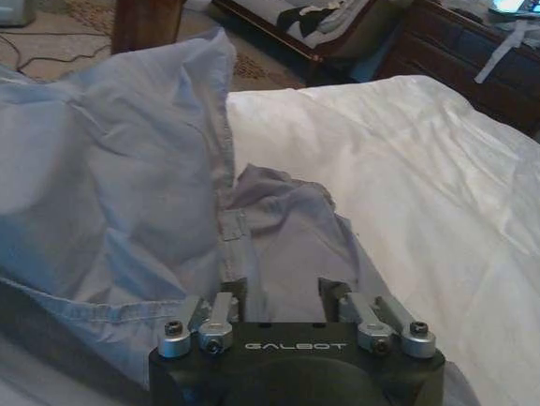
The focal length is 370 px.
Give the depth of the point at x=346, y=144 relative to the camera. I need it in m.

~0.523 meters

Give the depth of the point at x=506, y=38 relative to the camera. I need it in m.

~2.293 meters

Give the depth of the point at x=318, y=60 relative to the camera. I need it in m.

~2.796 meters

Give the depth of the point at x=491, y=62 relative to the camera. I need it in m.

~2.356 meters

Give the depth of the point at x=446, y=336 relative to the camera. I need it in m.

~0.326 meters

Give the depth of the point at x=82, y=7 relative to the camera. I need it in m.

~2.363 meters

